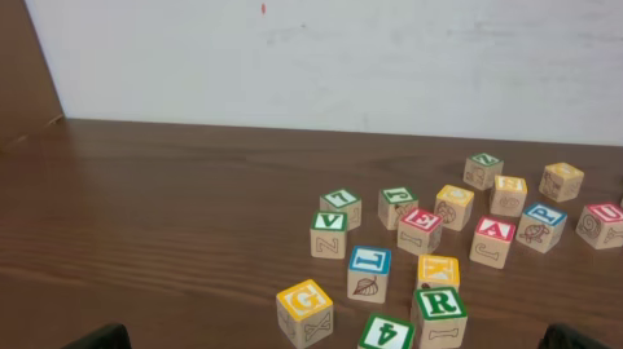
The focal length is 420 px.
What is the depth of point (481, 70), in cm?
55.2
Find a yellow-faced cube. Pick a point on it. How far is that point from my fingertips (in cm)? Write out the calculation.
Where the fingertips would meet: pixel (327, 348), depth ~ 9.5 cm
Yellow-faced cube: pixel (564, 177), depth ~ 43.8 cm
Forward = object depth - fingertip depth = 43.8 - 9.5 = 34.3 cm
Right of the fingertips ~ 24.4 cm
Down from the fingertips ~ -5.7 cm
Distance = sqrt(forward**2 + right**2 + down**2) = sqrt(34.3**2 + 24.4**2 + (-5.7)**2) = 42.5 cm
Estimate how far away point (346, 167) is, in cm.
52.5
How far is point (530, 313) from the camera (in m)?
0.318
